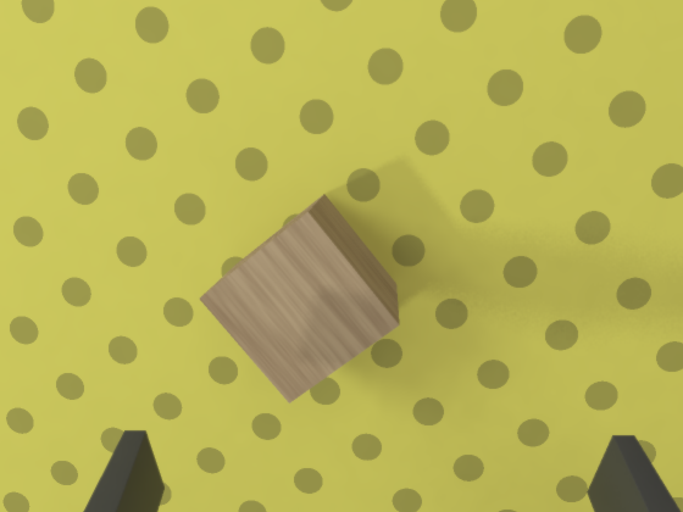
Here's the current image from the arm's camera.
Input: From the camera, how far is the block located at column 306, row 300? In cm, please. Reply in plain English.
Output: 16 cm.
Input: From the camera, how far is the point at column 184, row 279? In cm, please. Reply in plain English.
Output: 21 cm.
Input: From the camera, how far is the point at column 109, row 384? In cm, please. Reply in plain English.
Output: 23 cm.
Input: From the camera, how far is the point at column 273, row 335? In cm, please. Reply in plain English.
Output: 17 cm.
Input: From the camera, how far is the point at column 288, row 15? In cm, please. Reply in plain English.
Output: 19 cm.
Input: From the camera, how far is the point at column 1, row 434? In cm, please. Reply in plain English.
Output: 24 cm.
Input: What's the camera depth reading for the point at column 417, row 170? In cm, please. Reply in plain English.
Output: Somewhere near 19 cm.
Input: How far apart are the point at column 288, row 15 and the block located at column 306, row 300 in real space, point to point? In cm, please. Reply in plain English.
Output: Just about 10 cm.
